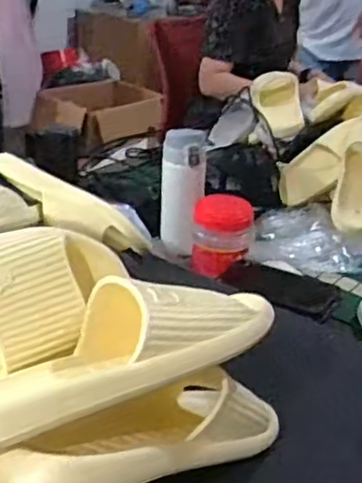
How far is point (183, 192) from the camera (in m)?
0.97
